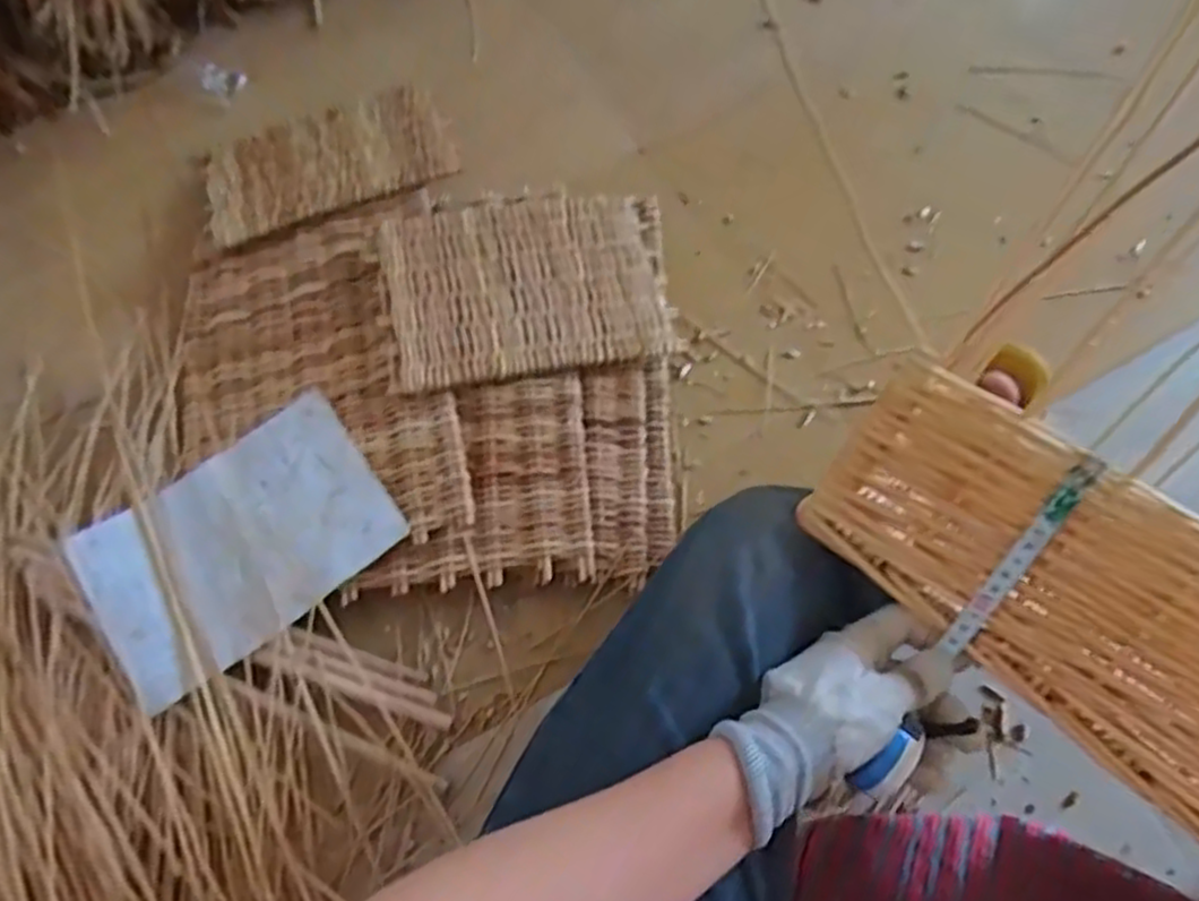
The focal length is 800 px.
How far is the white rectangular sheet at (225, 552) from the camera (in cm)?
86.8
